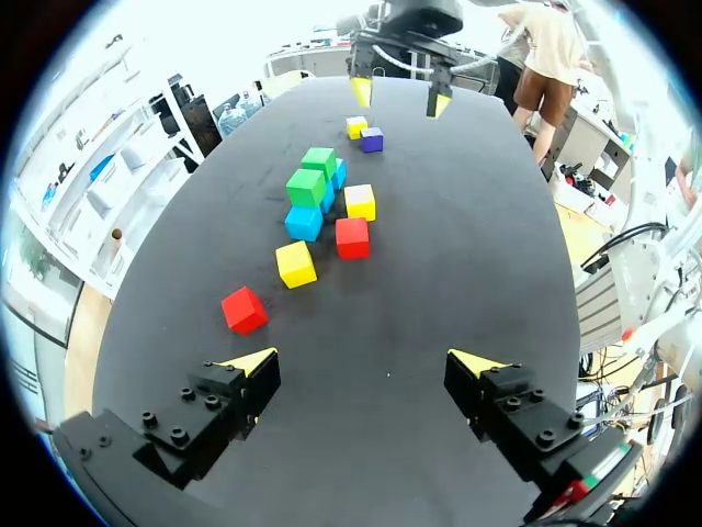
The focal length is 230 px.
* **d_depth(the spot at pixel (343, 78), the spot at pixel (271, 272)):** 35 cm
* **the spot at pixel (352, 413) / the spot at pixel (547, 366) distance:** 20 cm
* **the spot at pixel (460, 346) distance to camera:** 19 cm
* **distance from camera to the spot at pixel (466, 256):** 23 cm
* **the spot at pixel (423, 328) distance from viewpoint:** 20 cm
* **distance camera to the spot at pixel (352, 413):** 17 cm
